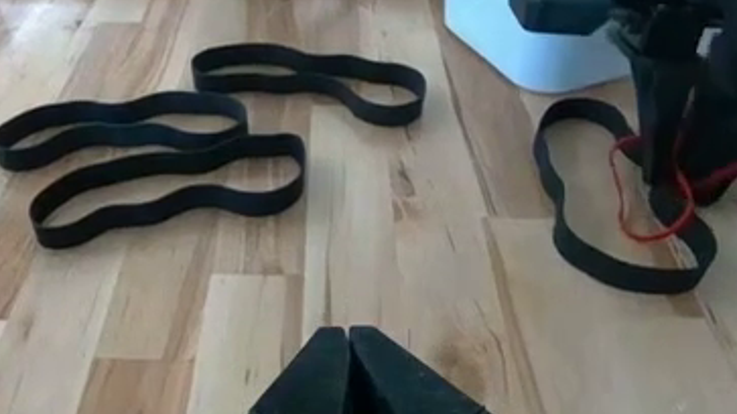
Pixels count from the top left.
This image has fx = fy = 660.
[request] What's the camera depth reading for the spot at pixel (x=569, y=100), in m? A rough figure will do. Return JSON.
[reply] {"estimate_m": 0.41}
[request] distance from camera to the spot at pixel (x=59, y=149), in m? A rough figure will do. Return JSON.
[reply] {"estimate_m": 0.36}
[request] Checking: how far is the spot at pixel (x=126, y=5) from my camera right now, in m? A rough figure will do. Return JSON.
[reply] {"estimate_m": 0.51}
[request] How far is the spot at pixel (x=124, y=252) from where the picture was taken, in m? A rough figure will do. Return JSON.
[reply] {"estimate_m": 0.31}
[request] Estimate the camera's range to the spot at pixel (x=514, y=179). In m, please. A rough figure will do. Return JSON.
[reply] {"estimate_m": 0.37}
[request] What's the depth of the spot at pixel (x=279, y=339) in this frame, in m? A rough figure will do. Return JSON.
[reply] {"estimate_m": 0.28}
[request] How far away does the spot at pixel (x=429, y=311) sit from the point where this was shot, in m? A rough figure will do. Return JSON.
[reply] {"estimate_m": 0.29}
